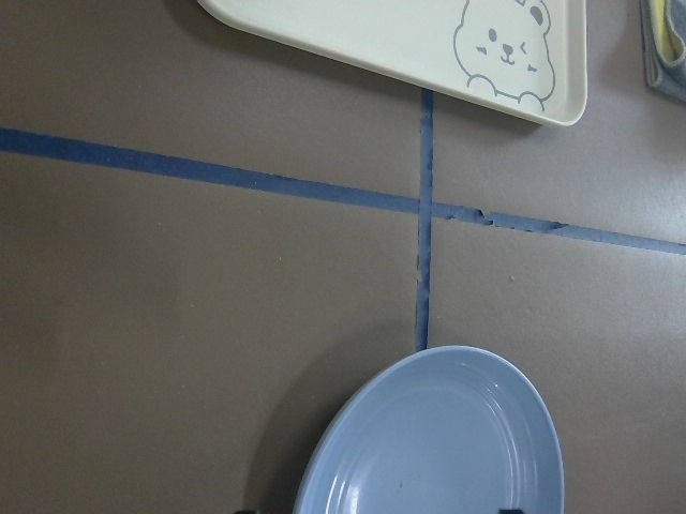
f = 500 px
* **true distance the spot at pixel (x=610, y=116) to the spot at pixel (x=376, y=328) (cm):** 30
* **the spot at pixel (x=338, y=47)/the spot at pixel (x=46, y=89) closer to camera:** spot at pixel (x=46, y=89)
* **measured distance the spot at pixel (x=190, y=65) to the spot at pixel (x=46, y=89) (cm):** 7
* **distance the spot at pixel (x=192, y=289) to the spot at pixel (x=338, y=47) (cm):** 16
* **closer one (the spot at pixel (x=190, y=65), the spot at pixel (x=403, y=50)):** spot at pixel (x=190, y=65)
